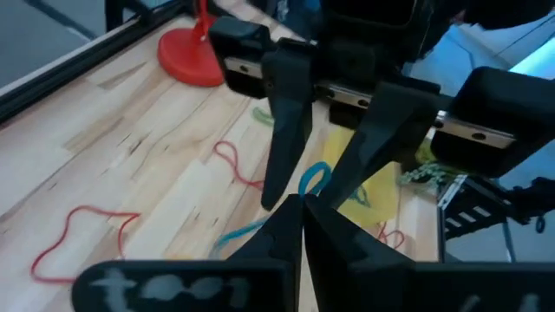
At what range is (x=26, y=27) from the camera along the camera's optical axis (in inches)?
56.40

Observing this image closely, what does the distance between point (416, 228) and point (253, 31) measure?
0.55m

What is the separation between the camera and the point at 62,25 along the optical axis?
60.07 inches

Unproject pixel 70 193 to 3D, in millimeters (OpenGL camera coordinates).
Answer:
(-268, -45, -356)

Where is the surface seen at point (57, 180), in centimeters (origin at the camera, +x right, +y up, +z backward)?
(-28.6, -2.8, -35.8)

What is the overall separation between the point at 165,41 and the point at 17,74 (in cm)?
124.2

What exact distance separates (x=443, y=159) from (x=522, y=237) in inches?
111.78

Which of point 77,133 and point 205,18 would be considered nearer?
point 77,133

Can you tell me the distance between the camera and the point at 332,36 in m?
0.16

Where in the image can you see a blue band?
(310, 184)

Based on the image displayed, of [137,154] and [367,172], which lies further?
[137,154]

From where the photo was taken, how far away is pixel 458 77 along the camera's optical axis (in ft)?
10.99

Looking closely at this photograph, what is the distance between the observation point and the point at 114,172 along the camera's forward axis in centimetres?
39.3

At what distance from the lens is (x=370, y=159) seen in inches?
5.36

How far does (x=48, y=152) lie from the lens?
372 millimetres

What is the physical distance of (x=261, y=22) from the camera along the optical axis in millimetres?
762

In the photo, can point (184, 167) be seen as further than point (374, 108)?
Yes

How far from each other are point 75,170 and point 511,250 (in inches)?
107.36
